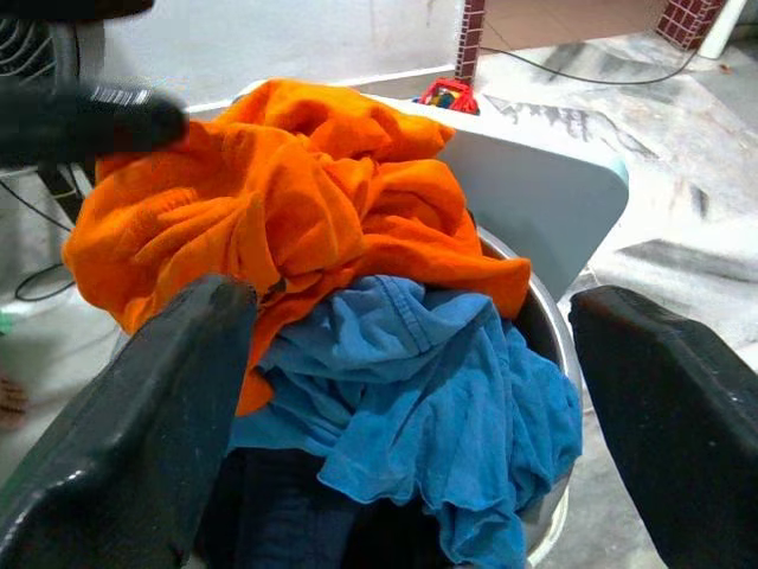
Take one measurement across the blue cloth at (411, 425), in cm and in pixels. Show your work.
Real size ≈ 12.4 cm
Opposite edges: (373, 500), (479, 294)
Size in the image = √((479 - 373)² + (500 - 294)²) = 232 px
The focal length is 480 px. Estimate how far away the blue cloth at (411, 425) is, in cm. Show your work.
Depth = focal length · real size / size in the image = 480 · 12.4 / 232 = 25.7 cm
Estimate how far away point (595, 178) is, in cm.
37.1
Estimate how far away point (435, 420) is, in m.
0.261
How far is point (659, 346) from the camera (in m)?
0.073
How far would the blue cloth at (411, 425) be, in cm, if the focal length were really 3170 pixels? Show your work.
Depth = focal length · real size / size in the image = 3170 · 12.4 / 232 = 169.4 cm
